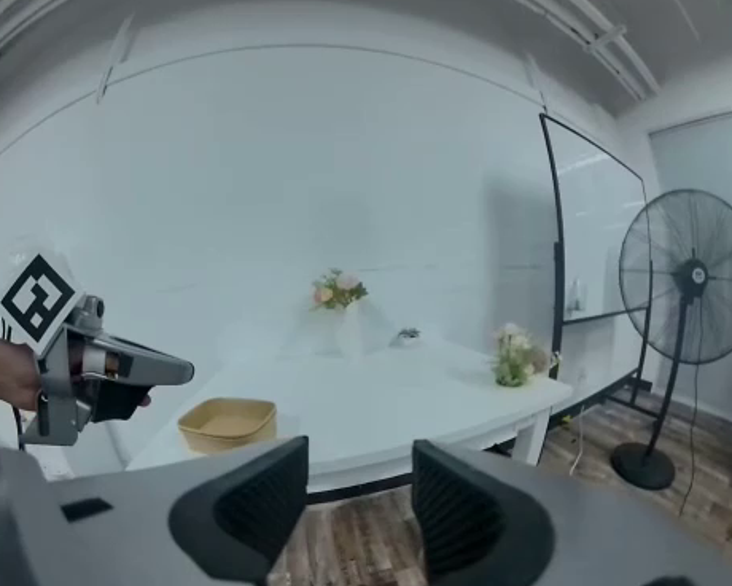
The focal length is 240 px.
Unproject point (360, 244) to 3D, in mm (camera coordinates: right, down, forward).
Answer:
(-21, -186, 919)

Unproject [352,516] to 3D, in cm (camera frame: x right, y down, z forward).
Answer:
(-6.1, 98.1, 79.7)

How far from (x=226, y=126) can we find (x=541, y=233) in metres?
1.572

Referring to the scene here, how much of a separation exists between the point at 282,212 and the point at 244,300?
0.351 metres

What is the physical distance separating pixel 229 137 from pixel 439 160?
87.5 cm

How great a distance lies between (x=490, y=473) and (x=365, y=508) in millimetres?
1210

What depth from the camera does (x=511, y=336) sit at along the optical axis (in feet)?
1.642

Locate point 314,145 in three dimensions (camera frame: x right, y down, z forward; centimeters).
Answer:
(-20.0, -58.4, 87.8)

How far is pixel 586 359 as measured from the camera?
1273 millimetres

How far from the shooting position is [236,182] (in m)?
0.815

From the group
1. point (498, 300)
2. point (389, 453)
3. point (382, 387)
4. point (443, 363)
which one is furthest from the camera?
point (498, 300)

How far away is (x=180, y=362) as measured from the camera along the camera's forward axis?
200 millimetres

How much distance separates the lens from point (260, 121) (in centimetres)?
82.8

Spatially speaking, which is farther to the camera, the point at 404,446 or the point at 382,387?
the point at 382,387

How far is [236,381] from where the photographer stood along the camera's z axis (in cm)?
62.6

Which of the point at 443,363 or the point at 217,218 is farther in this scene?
the point at 217,218

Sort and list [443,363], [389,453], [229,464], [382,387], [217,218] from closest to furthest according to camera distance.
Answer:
[229,464]
[389,453]
[382,387]
[443,363]
[217,218]

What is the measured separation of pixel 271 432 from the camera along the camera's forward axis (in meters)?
0.345

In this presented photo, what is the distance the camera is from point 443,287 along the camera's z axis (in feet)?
3.279

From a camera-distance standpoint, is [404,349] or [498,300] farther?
[498,300]

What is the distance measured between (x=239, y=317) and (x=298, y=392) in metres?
0.434

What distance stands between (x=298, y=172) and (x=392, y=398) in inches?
33.36

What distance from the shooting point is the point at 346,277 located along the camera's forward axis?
2.481ft
